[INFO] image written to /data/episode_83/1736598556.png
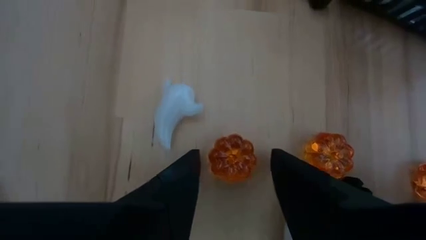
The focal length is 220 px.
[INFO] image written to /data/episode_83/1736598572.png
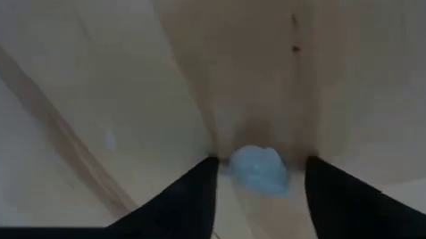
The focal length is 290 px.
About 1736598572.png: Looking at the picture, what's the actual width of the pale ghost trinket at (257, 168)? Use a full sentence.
Side to side, the width of the pale ghost trinket at (257, 168) is about 0.02 m.
